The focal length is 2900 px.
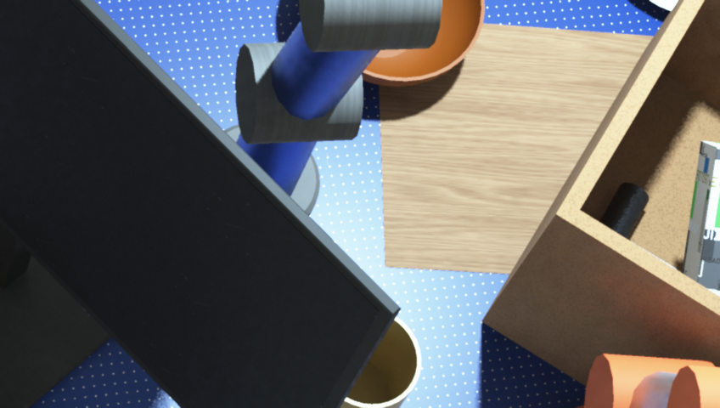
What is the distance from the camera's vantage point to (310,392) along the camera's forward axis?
6.283ft

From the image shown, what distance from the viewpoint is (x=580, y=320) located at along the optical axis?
2.25 meters

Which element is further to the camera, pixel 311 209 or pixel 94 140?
pixel 311 209

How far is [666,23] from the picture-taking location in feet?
7.65

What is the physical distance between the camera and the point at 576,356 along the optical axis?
7.542 ft

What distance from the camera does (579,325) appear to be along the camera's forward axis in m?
2.25

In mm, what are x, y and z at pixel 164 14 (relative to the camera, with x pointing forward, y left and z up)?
(2384, 161, 156)

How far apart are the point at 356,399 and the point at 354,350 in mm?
461

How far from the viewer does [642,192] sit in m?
2.38

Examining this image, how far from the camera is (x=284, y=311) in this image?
73.33 inches

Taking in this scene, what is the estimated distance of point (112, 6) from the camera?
7.798ft

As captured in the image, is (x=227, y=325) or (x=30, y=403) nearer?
(x=227, y=325)

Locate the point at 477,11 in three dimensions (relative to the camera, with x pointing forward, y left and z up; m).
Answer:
(2.392, -0.097, 0.158)

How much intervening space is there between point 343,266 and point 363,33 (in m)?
0.23

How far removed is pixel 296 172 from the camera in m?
2.24

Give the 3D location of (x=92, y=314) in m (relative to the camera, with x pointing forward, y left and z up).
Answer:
(2.116, 0.195, -0.081)

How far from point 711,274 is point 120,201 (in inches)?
20.49

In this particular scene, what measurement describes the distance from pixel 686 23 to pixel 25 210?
532 millimetres

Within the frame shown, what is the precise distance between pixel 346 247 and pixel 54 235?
338mm

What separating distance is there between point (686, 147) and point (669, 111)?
0.04 meters

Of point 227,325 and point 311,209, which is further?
point 311,209
